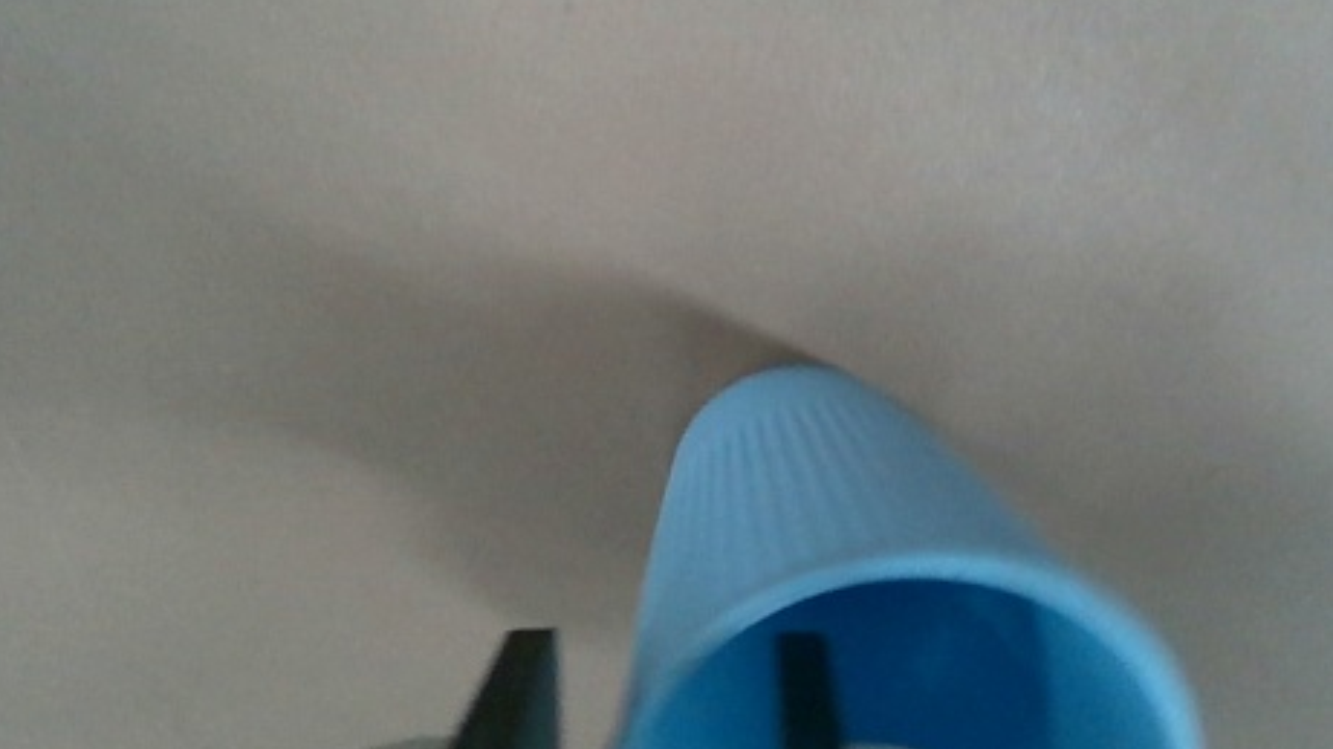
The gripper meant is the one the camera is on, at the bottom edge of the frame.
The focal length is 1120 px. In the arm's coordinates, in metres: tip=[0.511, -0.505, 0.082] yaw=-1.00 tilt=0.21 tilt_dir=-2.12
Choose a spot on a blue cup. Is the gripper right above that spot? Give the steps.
Blue cup: pixel (816, 510)
Spot straight below the gripper: (661, 742)
Error right in the picture ≈ 0.022 m
Error up in the picture ≈ 0.037 m
Picture right, in the arm's axes = (cos(yaw), sin(yaw)) = (cos(-1.00), sin(-1.00)) = (0.540, -0.841)
Picture up, in the arm's axes = (-sin(yaw), cos(yaw)) = (0.841, 0.540)
Move = error right × picture right + error up × picture up = 0.022 × (0.540, -0.841) + 0.037 × (0.841, 0.540) = (0.043, 0.001) m
Goal = tip + move = (0.511, -0.505) + (0.043, 0.001) = (0.554, -0.504) m
Length of the move = √(0.043² + 0.001²) = 0.043 m
Lined up (within 0.02 m)? 0.043 ≥ 0.02, so no
